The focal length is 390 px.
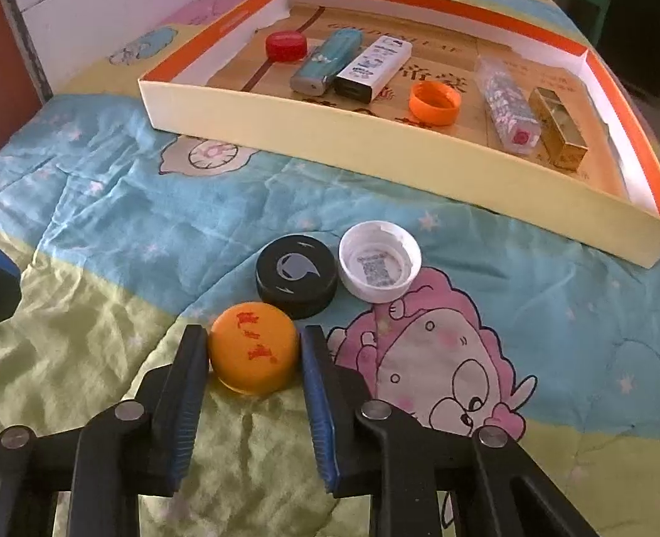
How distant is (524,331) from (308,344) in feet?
0.286

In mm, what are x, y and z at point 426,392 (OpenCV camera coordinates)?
(34, 42, 124)

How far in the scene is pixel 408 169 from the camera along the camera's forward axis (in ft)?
0.552

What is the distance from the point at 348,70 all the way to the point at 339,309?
152mm

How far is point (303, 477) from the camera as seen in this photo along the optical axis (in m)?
0.107

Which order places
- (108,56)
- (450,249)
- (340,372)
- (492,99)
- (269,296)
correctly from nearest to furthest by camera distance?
(340,372) < (269,296) < (450,249) < (492,99) < (108,56)

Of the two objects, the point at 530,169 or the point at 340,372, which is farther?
the point at 530,169

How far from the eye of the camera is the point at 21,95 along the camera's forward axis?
0.644 ft

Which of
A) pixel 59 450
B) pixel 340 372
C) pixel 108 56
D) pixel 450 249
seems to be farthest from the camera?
pixel 108 56

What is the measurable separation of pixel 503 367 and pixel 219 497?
0.105m

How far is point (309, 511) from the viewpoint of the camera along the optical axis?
0.101m

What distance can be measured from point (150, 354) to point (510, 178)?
0.161 m

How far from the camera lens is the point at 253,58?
24.3 cm

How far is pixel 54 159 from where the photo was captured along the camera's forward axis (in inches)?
7.02

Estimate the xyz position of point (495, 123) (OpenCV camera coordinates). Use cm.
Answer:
(10.4, -8.4, 20.9)

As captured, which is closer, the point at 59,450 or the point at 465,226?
the point at 59,450

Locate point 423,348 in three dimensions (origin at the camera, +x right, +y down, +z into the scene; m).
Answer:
(0.034, 0.028, 0.133)

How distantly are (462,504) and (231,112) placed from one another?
0.178 metres

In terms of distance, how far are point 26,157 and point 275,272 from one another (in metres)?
0.188

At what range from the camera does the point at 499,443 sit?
0.073 m

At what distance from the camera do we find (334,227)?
6.27 inches

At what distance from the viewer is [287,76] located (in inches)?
8.94

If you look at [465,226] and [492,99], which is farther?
[492,99]
